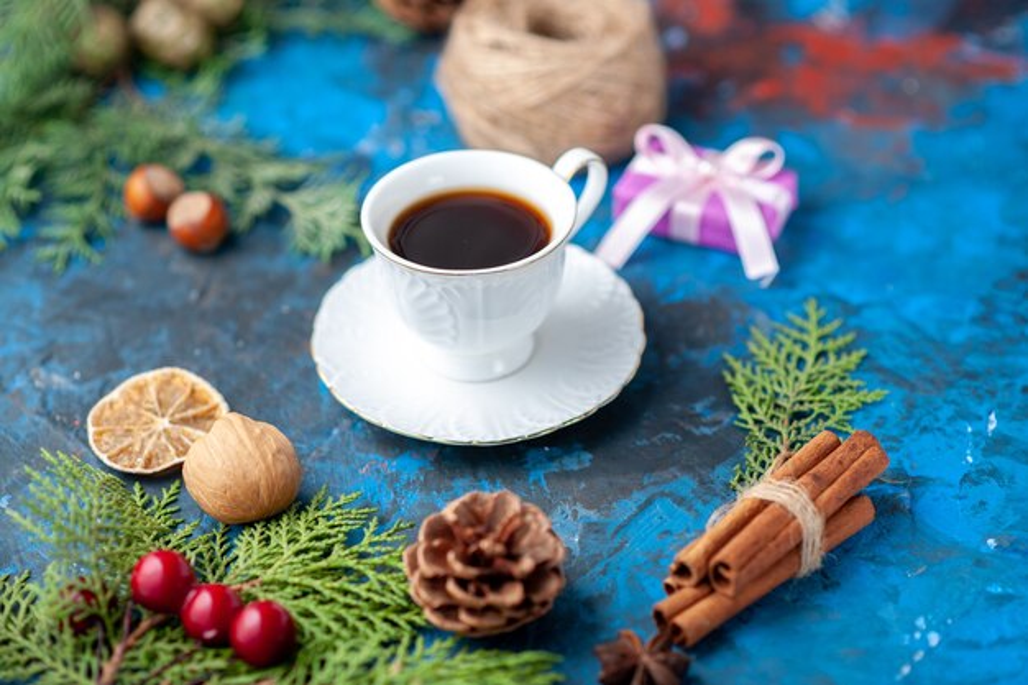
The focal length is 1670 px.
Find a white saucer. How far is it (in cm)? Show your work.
Location: (504, 403)
Opposite edges: (317, 370), (639, 353)
Apparent size = √((639 − 317)² + (370 − 353)²) = 322 px
Actual size ≈ 12.1 cm
Distance = focal length × actual size ÷ apparent size = 1670 × 12.1 ÷ 322 = 62.8 cm
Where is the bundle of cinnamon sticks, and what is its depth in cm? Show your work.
Location: (769, 537)
Opposite edges: (659, 629), (877, 444)
Apparent size = √((877 − 659)² + (629 − 444)²) = 286 px
Actual size ≈ 9.5 cm
Distance = focal length × actual size ÷ apparent size = 1670 × 9.5 ÷ 286 = 55.5 cm
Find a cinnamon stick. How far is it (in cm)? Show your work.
Location: (766, 582)
Opposite edges: (672, 638), (872, 506)
Apparent size = √((872 − 672)² + (638 − 506)²) = 240 px
Actual size ≈ 7.8 cm
Distance = focal length × actual size ÷ apparent size = 1670 × 7.8 ÷ 240 = 54.3 cm
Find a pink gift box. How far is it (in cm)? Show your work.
Location: (710, 212)
Opposite edges: (614, 199), (789, 214)
Apparent size = √((789 − 614)² + (214 − 199)²) = 176 px
Actual size ≈ 7.4 cm
Distance = focal length × actual size ÷ apparent size = 1670 × 7.4 ÷ 176 = 70.2 cm
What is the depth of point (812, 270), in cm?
69.4
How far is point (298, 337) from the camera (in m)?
0.67
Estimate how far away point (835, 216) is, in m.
0.72
